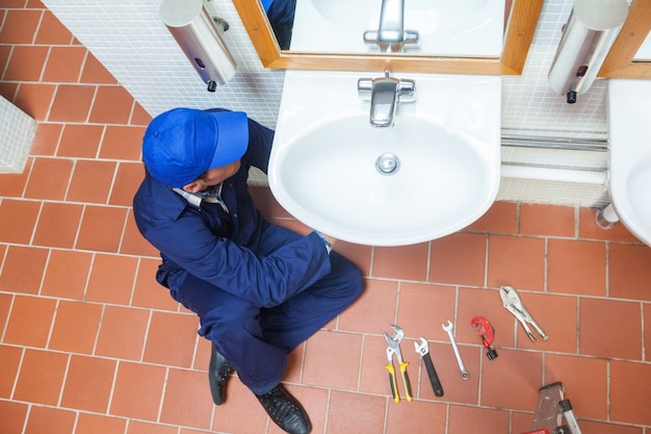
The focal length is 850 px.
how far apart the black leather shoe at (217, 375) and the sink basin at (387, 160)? approx. 0.98 metres
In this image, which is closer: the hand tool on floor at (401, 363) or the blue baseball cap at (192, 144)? the blue baseball cap
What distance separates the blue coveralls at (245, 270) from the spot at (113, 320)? approx. 0.81 metres
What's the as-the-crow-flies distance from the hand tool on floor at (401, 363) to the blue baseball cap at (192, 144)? approx. 1.04 metres
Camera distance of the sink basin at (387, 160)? approx. 2.24 metres
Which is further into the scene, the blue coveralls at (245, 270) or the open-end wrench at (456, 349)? the open-end wrench
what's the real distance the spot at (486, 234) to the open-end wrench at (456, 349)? approx. 0.40 metres
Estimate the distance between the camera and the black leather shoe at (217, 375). approx. 2.75 metres
